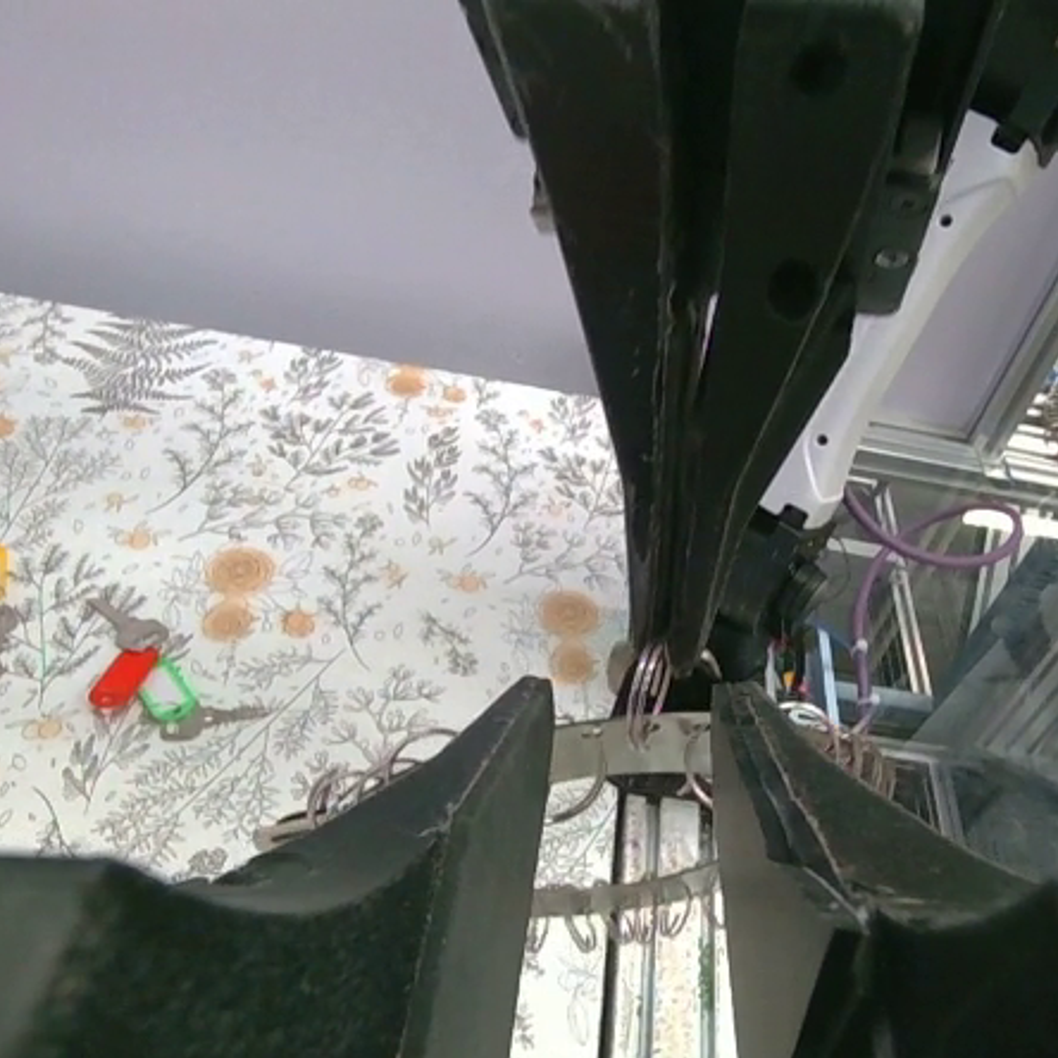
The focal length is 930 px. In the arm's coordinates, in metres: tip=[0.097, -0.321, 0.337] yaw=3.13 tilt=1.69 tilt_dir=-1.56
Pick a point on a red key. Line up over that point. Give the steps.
Red key: at (127, 673)
Going straight down, the gripper lands: below the picture
Offset right in the picture ≈ -0.221 m
Offset up in the picture ≈ 0.232 m
Picture right, in the arm's axes = (cos(yaw), sin(yaw)) = (cos(3.13), sin(3.13)) = (-1.000, 0.012)
Picture up, in the arm's axes = (-sin(yaw), cos(yaw)) = (-0.012, -1.000)
Move = offset right × picture right + offset up × picture up = -0.221 × (-1.000, 0.012) + 0.232 × (-0.012, -1.000) = (0.218, -0.235) m
Goal = tip + move = (0.097, -0.321) + (0.218, -0.235) = (0.315, -0.556) m
Length of the move = √(0.218² + (-0.235)²) = 0.321 m
Lined up to begin with (within 0.02 m)? 0.321 ≥ 0.02, so no
